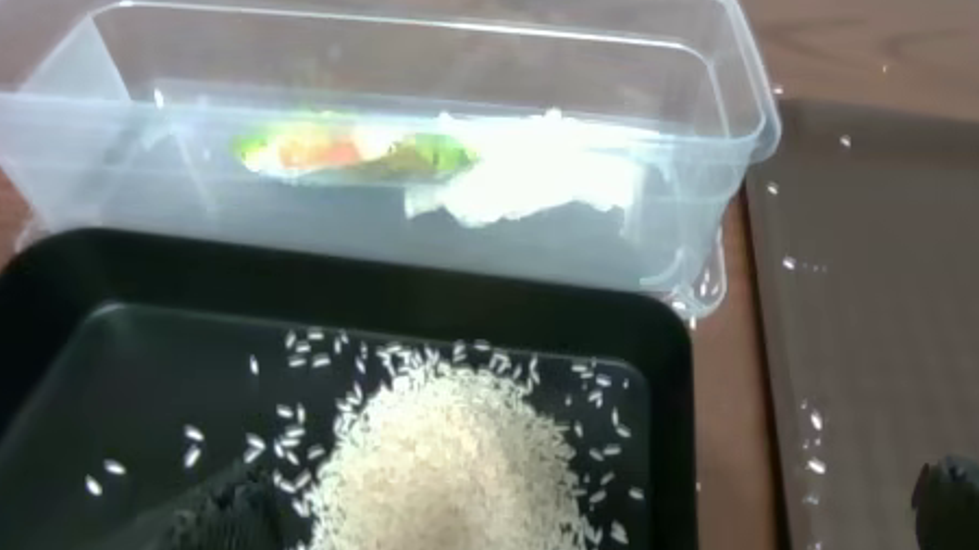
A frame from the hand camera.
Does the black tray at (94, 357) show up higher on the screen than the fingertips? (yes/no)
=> Yes.
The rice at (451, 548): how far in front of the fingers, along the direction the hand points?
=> 11.3 cm along the approach axis.
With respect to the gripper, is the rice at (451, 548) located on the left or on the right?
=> Looks like left.
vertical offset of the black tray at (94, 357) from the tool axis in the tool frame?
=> Go 9.8 cm down.
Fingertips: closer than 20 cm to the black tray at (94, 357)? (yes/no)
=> No
